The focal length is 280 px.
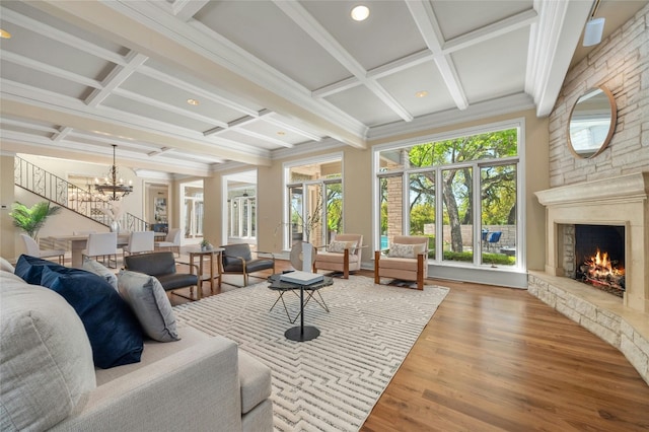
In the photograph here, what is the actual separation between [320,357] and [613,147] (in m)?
3.81

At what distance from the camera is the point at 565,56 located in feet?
9.10

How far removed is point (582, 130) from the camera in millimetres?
3469

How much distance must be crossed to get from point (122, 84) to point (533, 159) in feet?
20.3

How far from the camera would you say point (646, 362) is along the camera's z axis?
6.64 feet

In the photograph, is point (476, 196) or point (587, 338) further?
point (476, 196)

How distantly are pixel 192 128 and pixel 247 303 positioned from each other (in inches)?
153

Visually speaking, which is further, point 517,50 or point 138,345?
point 517,50

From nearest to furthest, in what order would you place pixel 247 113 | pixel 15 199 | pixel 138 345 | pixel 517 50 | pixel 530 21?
1. pixel 138 345
2. pixel 530 21
3. pixel 517 50
4. pixel 247 113
5. pixel 15 199

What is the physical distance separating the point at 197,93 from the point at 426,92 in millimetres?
3429

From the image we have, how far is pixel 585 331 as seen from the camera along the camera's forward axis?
113 inches

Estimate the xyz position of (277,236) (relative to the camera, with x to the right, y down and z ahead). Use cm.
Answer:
(-133, 59, 783)

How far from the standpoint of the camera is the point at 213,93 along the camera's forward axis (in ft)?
13.2

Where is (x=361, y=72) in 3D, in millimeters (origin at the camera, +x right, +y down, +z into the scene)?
(484, -1877, 3619)

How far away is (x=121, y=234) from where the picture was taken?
6613 mm

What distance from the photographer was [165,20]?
253cm

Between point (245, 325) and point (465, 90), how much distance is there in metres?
4.55

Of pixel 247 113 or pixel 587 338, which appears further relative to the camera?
pixel 247 113

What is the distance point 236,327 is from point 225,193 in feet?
23.3

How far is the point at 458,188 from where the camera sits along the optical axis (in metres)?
5.24

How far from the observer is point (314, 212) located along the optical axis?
7.36m

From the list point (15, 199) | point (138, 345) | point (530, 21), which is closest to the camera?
point (138, 345)

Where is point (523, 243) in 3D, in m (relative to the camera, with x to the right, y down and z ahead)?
(3.24, 0.45, 4.50)
